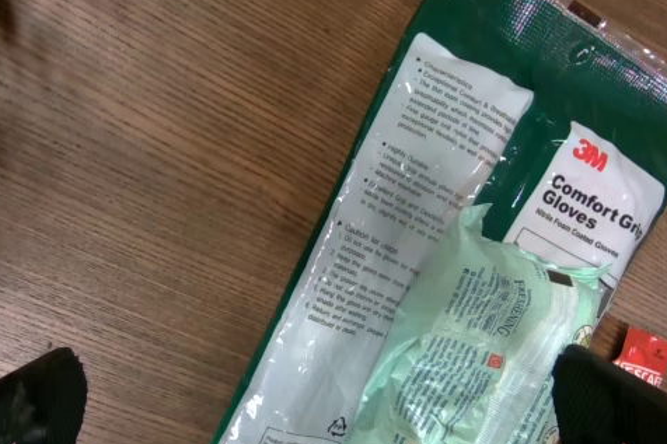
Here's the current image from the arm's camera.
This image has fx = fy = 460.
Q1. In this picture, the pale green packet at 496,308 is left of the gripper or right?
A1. right

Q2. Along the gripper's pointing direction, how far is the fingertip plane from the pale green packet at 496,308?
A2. about 0.051 metres

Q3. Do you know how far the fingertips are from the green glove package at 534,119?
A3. about 0.139 metres

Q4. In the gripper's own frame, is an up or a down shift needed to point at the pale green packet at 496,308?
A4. down

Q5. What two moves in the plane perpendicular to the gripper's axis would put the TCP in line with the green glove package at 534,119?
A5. right 0.084 metres, then up 0.026 metres

